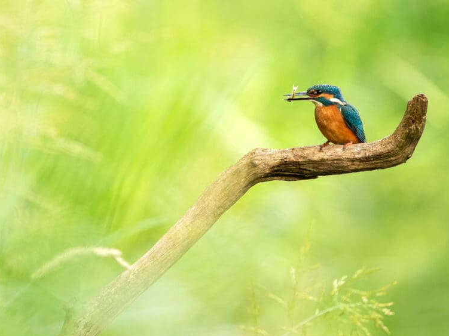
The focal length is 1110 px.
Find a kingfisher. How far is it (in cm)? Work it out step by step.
Location: (332, 115)
Endpoints: (293, 86), (364, 142)
Size in pixels = √((364 − 293)² + (142 − 86)²) = 90 px
True size ≈ 13.4 cm
Distance = focal length × true size ÷ size in pixels = 1110 × 13.4 ÷ 90 = 165.3 cm
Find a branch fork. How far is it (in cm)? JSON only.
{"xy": [211, 210], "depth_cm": 149.2}
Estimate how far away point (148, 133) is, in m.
2.174
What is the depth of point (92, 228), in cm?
187.4
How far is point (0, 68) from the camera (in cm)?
195.8
